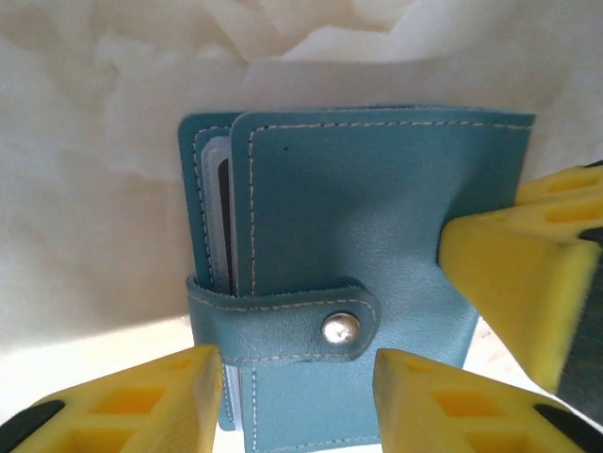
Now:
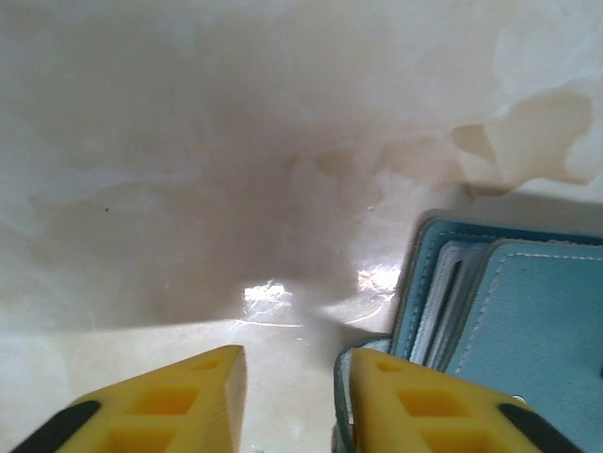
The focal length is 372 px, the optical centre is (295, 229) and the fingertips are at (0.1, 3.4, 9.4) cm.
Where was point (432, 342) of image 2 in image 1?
[230, 264]
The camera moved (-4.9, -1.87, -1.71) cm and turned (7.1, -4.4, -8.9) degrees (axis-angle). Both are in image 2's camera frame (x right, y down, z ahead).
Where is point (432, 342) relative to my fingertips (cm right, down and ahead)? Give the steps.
Same point in image 1: (230, 264)
Lens distortion: small
Without the rotation = (230, 264) rotated by (-7.1, 4.4, 8.9) degrees = (250, 302)
Parallax in x = 250 − 432 = -182 px
Pixels from centre = 250 − 295 = -45 px
Depth = (focal length × move right − pixels from centre × move ahead) / parallax = (372 × (-4.9) − (-45) × (-1.71)) / (-182) = (-1822.8 − 76.95) / (-182) = -1899.75 / (-182) = 10.4 cm
Right of the camera = (x − centre x) × depth / focal length = (432 − 295) × 10.4 / 372 = 3.8 cm
Down from the camera = (y − centre y) × depth / focal length = (342 − 229) × 10.4 / 372 = 3.2 cm
Offset = (right, down, depth) − fingertips = (3.8, 3.2, 10.4) − (0.1, 3.4, 9.4) = (3.7, -0.2, 1.0) cm
If I closed now, would that point be between the fingertips? maybe
